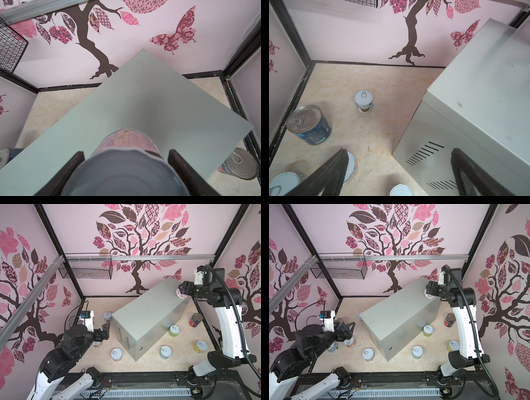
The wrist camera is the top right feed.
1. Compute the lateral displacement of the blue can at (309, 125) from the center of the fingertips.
Around 25.2 cm left.
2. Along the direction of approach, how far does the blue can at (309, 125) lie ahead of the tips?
About 18.4 cm, forward only.
